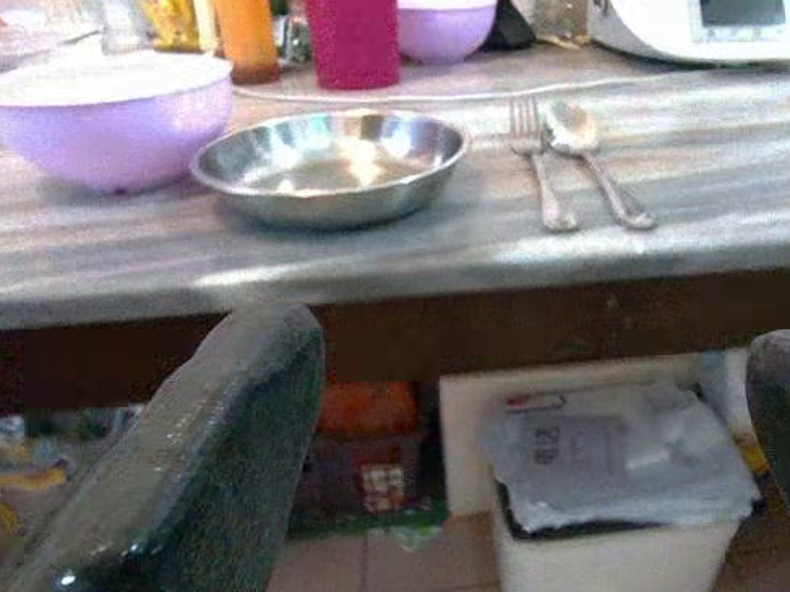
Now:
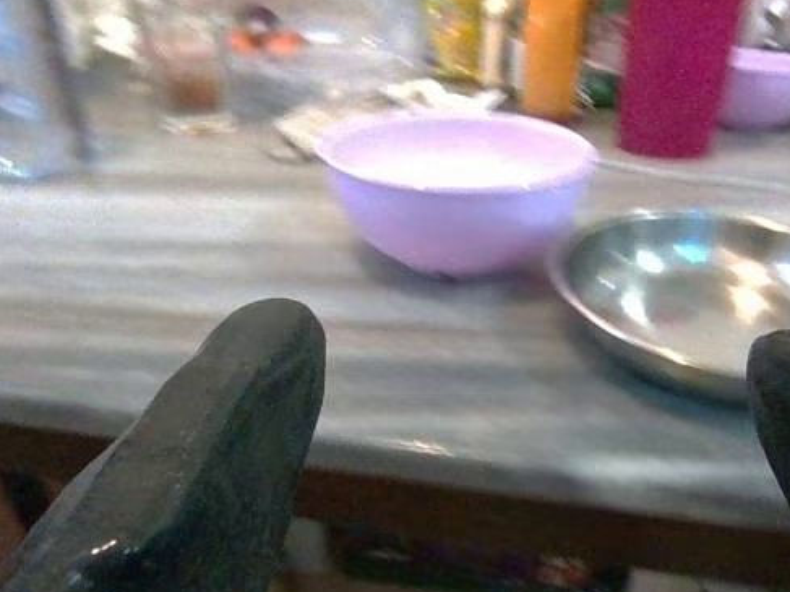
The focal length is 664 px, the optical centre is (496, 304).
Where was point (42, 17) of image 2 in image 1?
out of view
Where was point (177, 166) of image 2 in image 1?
out of view
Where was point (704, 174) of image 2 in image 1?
[384, 97]
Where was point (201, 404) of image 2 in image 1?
on the gripper
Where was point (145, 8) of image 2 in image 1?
out of view
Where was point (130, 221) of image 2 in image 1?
out of view
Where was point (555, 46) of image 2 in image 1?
[241, 3]
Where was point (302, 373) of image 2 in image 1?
on the gripper
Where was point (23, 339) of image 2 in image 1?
out of view
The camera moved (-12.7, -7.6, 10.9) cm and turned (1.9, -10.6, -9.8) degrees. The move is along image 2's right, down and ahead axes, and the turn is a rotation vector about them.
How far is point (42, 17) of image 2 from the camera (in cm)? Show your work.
Same point in image 1: out of view, so can't triangulate
Depth by eye ≈ 42.9 cm
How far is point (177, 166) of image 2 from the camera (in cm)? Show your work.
Same point in image 1: out of view, so can't triangulate
Depth by eye ≈ 50.1 cm
